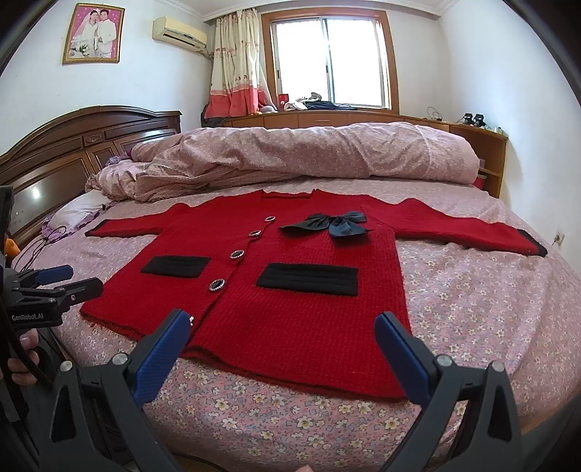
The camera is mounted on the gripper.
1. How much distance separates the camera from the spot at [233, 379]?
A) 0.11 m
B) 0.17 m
B) 0.17 m
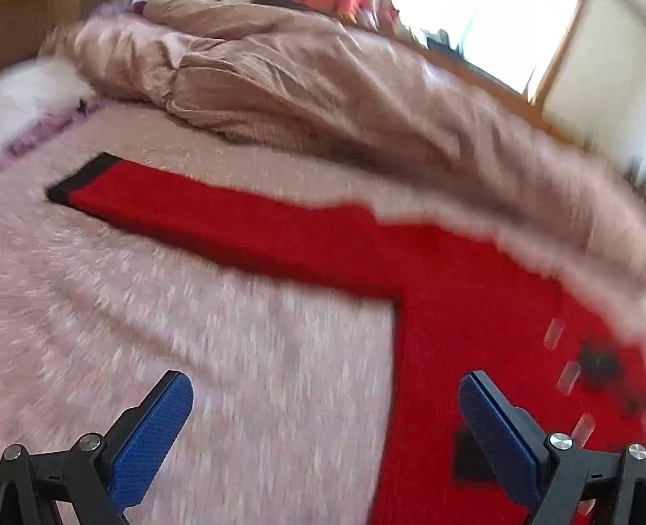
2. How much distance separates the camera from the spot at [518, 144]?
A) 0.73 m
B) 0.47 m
B) 0.47 m
